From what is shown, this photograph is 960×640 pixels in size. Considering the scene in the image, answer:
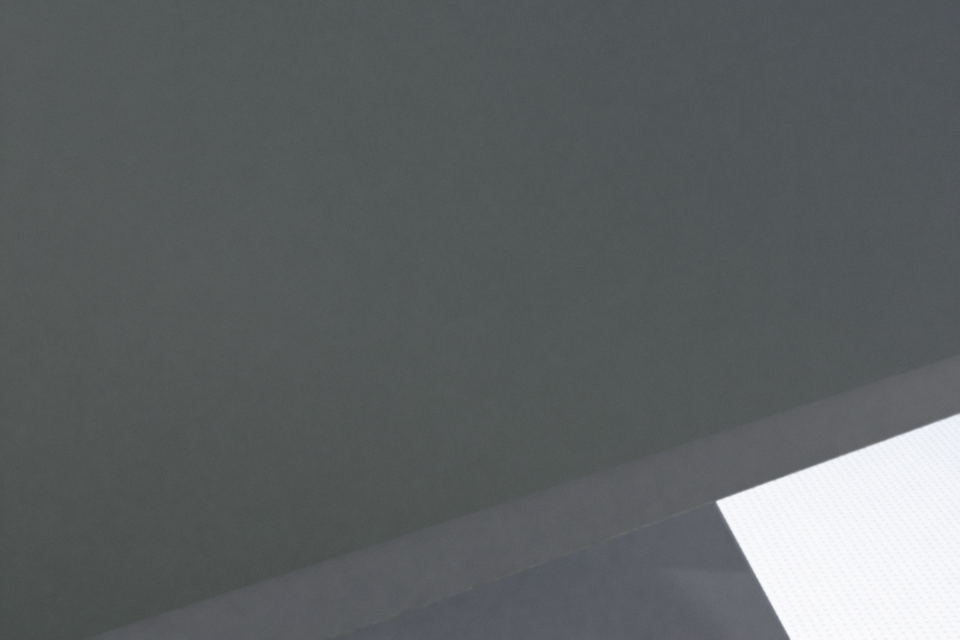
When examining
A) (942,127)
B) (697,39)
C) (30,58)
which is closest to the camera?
(30,58)

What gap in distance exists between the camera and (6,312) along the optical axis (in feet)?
0.604

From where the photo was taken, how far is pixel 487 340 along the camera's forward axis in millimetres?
229

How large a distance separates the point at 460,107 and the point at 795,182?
0.215 feet

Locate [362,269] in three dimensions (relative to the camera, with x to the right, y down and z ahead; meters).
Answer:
(-0.014, -0.006, 0.213)

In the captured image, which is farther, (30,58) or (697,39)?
(697,39)

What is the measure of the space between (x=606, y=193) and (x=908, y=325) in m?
0.076

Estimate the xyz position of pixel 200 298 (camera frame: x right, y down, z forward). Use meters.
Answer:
(-0.031, -0.002, 0.199)

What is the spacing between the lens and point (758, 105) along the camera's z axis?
25.2 cm

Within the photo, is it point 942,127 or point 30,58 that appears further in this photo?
point 942,127

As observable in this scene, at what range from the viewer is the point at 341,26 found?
0.202 m

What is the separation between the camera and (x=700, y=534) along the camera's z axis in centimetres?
43.0

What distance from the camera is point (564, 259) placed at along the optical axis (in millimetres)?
234

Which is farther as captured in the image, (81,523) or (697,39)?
(697,39)

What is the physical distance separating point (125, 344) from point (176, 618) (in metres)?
0.035

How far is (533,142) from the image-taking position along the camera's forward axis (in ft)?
0.740

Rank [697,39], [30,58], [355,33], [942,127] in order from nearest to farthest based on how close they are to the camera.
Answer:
[30,58]
[355,33]
[697,39]
[942,127]

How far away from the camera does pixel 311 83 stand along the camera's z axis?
0.202 metres

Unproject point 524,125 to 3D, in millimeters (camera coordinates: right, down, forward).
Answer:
(6, -24, 224)

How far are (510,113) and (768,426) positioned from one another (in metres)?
0.076

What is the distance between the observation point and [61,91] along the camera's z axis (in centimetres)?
18.2

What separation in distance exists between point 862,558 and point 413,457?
1.800 m
